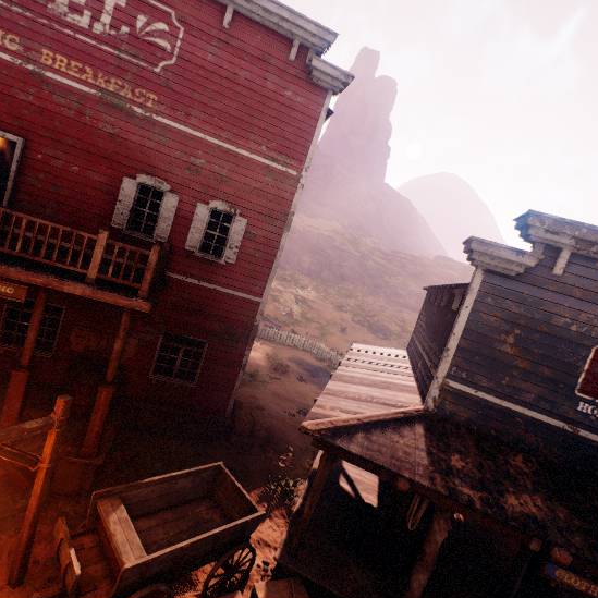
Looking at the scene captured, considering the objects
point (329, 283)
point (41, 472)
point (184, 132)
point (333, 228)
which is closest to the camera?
point (41, 472)

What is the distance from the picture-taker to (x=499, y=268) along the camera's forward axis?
289 inches

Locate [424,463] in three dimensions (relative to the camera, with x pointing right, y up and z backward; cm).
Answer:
(221, -290, -623)

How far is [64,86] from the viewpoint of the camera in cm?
866

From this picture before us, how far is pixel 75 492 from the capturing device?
7.82m

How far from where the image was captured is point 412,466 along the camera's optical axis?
239 inches

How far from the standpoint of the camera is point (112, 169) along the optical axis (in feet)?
30.4

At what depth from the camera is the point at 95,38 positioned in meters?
8.65

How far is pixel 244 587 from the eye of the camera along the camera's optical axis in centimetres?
710

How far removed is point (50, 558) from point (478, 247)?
10047 millimetres

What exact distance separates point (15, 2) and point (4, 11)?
33 cm

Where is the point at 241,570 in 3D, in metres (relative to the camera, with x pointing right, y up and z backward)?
(-1.13, -5.31, -6.88)

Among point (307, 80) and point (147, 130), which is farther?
point (307, 80)

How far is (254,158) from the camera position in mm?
10095

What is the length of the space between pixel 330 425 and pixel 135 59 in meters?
10.1

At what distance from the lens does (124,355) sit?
10.2 m

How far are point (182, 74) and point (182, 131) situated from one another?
4.69ft

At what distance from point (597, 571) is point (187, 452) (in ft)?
31.2

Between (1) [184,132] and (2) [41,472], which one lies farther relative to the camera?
(1) [184,132]

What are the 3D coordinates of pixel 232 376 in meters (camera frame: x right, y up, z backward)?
(-2.13, -2.47, -11.19)

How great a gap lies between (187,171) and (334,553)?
9992 millimetres

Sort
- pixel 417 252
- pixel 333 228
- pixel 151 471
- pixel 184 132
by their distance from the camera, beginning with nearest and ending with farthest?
pixel 151 471, pixel 184 132, pixel 333 228, pixel 417 252

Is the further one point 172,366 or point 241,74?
point 172,366
